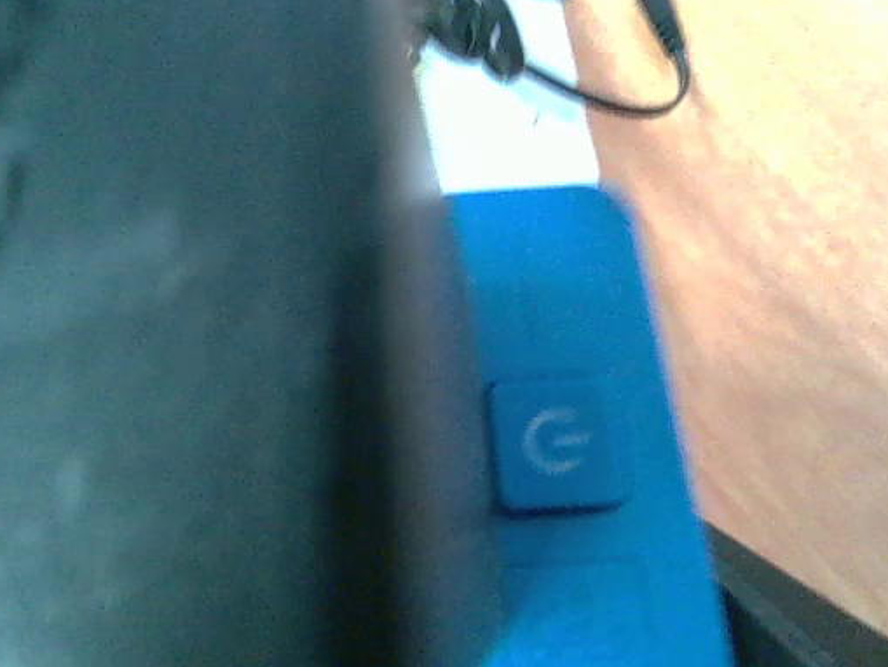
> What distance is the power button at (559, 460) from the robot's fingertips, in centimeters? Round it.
Approx. 4 cm
